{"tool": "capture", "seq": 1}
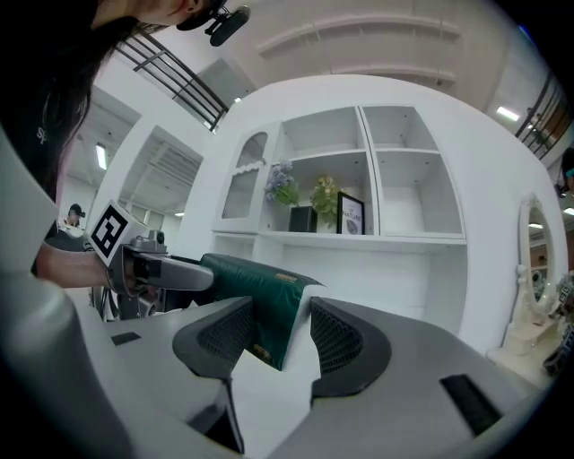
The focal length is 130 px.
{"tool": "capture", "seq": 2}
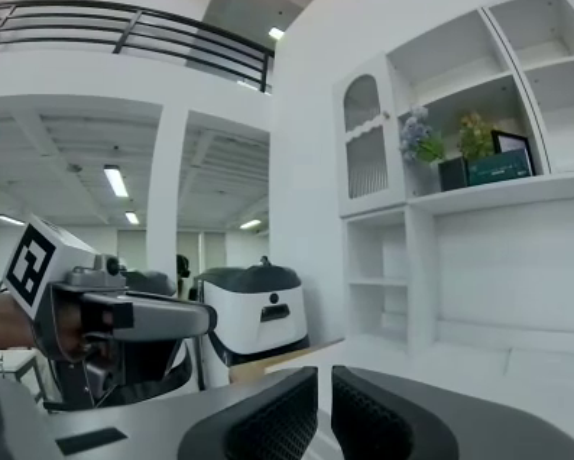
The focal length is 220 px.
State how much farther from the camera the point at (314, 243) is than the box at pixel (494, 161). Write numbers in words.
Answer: one hundred two centimetres
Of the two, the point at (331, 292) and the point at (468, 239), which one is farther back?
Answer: the point at (331, 292)
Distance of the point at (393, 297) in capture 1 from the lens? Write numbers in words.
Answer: forty-four centimetres
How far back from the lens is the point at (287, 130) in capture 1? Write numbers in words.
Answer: sixty-nine centimetres
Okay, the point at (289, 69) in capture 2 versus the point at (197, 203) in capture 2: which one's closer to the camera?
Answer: the point at (289, 69) in capture 2
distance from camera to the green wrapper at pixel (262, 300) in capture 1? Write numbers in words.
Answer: ten centimetres
